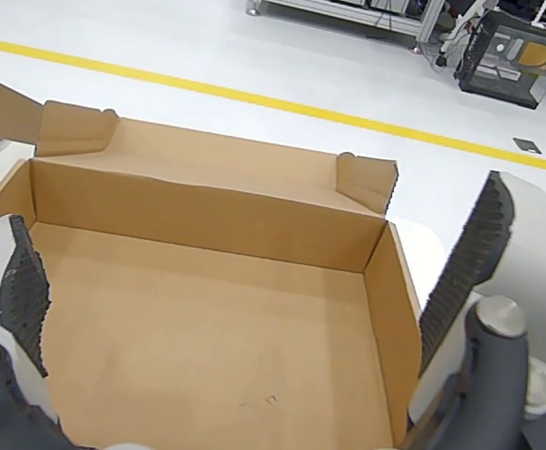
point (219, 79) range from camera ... 2.08 metres
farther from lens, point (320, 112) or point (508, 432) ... point (320, 112)
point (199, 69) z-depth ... 2.10 metres
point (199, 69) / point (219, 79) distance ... 0.12 metres
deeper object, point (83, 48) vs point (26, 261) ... point (83, 48)
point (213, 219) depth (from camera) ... 0.40 metres
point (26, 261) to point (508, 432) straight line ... 0.11 metres
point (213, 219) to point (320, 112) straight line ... 1.75 metres
